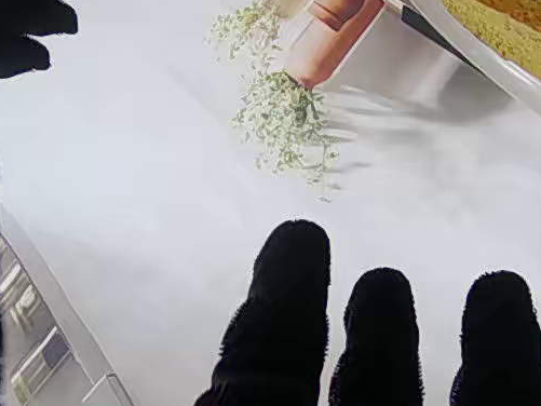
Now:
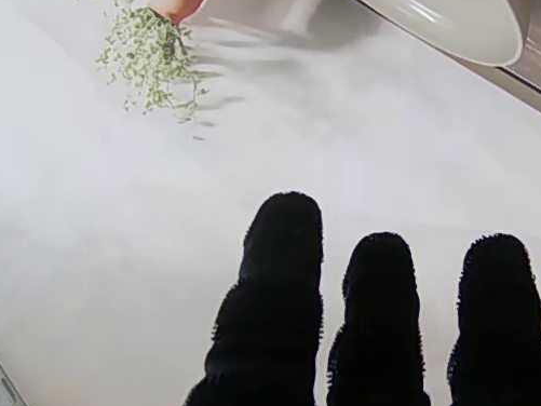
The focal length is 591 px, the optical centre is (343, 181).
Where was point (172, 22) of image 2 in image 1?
[305, 87]
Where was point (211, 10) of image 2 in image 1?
[343, 77]
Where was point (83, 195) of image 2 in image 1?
[213, 247]
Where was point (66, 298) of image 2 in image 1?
[193, 344]
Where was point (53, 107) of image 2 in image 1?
[189, 160]
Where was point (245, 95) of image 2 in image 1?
[373, 162]
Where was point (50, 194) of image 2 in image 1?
[182, 243]
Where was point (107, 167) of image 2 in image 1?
[237, 222]
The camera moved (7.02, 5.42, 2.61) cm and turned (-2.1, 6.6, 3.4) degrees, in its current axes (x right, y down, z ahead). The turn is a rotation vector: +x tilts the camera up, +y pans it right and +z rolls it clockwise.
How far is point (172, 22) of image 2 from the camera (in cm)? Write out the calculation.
Match in image 1: (305, 87)
Lens distortion: small
Without the rotation = (305, 87) rotated by (2.1, -6.6, -3.4) degrees = (229, 68)
Parallax in x = 229 - 172 = 57 px
Pixels from centre = 229 - 343 = -114 px
Depth = (focal length · move right - pixels from centre · move ahead) / parallax = (591 · 7.02 - (-114) · 2.61) / 57 = (4148.82 - (-297.54)) / 57 = 4446.36 / 57 = 78.0 cm
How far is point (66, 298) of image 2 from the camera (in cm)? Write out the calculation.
Match in image 1: (193, 344)
Lens distortion: small
Without the rotation = (193, 344) rotated by (2.1, -6.6, -3.4) degrees = (130, 337)
Parallax in x = 130 - 66 = 64 px
Pixels from centre = 130 - 343 = -213 px
Depth = (focal length · move right - pixels from centre · move ahead) / parallax = (591 · 7.02 - (-213) · 2.61) / 64 = (4148.82 - (-555.93)) / 64 = 4704.75 / 64 = 73.5 cm
